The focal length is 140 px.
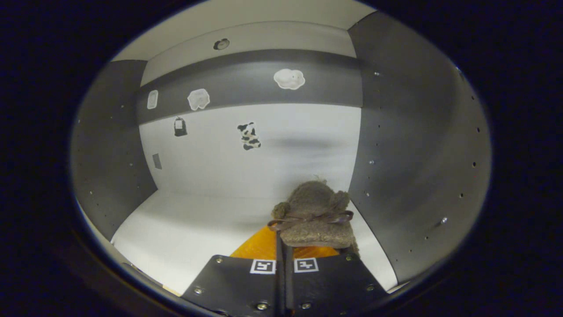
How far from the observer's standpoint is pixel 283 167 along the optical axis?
10.05 inches

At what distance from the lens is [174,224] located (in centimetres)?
18.1

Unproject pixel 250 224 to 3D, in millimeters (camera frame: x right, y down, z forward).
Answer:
(-54, 119, 214)

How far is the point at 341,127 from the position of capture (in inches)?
8.89

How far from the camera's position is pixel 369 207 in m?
0.20

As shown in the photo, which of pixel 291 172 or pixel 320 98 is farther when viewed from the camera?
pixel 291 172

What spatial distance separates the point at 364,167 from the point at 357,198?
7.5 centimetres

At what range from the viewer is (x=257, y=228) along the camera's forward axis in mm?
206

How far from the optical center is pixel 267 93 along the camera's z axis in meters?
0.20

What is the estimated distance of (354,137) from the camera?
0.767 ft

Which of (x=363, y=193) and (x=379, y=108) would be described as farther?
(x=363, y=193)

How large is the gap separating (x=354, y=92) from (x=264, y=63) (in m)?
0.16

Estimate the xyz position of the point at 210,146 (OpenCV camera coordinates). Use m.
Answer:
(-0.134, -0.033, 0.235)

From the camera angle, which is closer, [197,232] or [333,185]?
[197,232]

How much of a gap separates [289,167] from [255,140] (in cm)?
8.1

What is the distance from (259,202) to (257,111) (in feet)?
0.64

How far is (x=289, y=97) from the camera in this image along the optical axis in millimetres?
205

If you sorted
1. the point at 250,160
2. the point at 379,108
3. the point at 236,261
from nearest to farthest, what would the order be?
the point at 236,261
the point at 379,108
the point at 250,160

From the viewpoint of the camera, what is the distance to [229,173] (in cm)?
25.8

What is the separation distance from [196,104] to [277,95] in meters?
0.15

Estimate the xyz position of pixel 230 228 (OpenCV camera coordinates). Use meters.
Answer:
(-0.087, 0.125, 0.200)

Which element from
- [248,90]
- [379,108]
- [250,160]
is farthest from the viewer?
[250,160]

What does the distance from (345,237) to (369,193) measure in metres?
0.15
